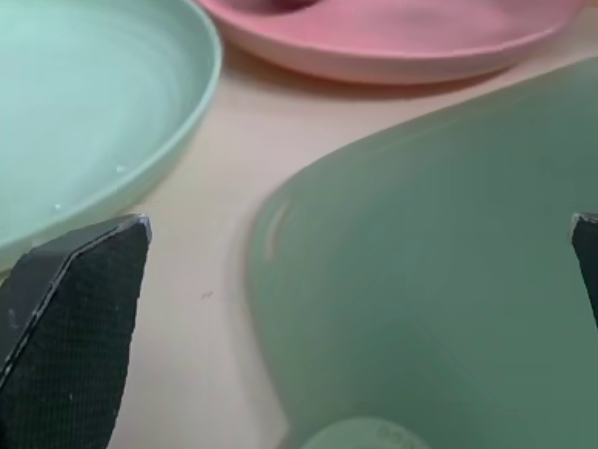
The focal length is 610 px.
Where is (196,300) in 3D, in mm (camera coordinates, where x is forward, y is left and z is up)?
(171, 28, -21)

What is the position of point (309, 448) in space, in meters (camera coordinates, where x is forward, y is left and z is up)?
(0.139, -0.002, -0.050)

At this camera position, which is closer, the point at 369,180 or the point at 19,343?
the point at 19,343

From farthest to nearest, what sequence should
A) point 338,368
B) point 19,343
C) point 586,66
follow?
point 586,66 > point 338,368 > point 19,343

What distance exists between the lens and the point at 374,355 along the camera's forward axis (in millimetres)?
156

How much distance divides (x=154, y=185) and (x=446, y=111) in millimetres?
114

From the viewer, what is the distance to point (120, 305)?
0.293 feet

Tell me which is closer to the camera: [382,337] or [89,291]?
[89,291]

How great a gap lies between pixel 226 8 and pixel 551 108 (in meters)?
0.150

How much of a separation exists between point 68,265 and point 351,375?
94mm

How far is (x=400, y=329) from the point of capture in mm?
162

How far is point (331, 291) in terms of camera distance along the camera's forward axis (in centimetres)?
17.1

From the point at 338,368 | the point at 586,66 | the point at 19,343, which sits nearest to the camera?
the point at 19,343

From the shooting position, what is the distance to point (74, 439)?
73 millimetres

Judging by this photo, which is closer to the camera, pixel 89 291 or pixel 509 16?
pixel 89 291

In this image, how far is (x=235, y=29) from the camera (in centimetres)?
24.0

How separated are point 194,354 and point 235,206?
55 mm

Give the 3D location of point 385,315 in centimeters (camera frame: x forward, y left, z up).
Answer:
(16.5, -2.3, -2.4)

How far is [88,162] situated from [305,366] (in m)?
0.107

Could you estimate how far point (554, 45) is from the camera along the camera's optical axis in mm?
275

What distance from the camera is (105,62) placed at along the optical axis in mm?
253

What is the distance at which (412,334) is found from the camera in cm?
16.0
